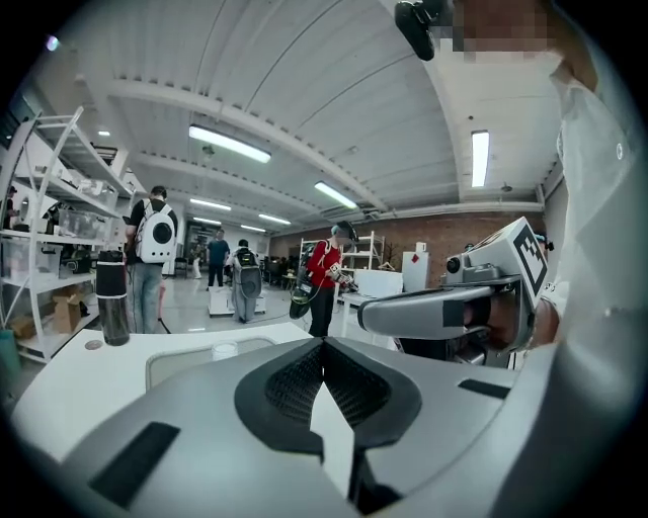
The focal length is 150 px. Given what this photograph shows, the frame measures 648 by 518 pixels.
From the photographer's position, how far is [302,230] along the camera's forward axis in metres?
6.088

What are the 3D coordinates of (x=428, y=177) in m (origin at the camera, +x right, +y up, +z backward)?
(2.088, 1.642, -2.472)

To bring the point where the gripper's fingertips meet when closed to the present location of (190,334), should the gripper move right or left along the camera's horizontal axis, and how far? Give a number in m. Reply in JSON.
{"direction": "left", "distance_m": 0.458}

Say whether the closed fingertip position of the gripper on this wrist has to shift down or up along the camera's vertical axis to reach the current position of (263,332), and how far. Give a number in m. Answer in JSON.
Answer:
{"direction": "down", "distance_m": 0.229}

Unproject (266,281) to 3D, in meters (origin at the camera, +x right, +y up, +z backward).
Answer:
(-2.226, -0.853, -5.820)

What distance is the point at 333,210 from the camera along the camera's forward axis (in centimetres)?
466.2

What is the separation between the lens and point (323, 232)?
18.496 feet

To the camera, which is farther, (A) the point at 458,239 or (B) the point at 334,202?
(B) the point at 334,202

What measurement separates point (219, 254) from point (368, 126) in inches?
166.37

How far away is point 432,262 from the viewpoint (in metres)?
3.172

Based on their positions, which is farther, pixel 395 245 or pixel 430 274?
pixel 395 245

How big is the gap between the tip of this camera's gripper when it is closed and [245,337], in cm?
50.2

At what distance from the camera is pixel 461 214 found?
2770 millimetres

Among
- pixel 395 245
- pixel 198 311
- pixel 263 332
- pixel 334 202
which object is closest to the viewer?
pixel 263 332

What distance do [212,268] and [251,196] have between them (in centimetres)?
248.8

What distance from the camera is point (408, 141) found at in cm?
177.0

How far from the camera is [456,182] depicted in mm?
2312

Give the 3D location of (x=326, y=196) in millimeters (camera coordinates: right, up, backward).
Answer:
(92, 1788, -4125)

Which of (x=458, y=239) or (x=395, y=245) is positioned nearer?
(x=458, y=239)

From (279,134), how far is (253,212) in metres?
4.091

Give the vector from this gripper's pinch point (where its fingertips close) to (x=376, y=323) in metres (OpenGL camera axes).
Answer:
(0.034, 0.003, -0.004)

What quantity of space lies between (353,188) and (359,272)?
229.2 cm

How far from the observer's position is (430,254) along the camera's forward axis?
3225 millimetres

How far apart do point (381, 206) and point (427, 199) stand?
1.215m

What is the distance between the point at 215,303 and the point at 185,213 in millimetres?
5003

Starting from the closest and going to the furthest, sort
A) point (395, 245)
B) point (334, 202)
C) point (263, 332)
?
point (263, 332) < point (395, 245) < point (334, 202)

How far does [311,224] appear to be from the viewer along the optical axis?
19.376ft
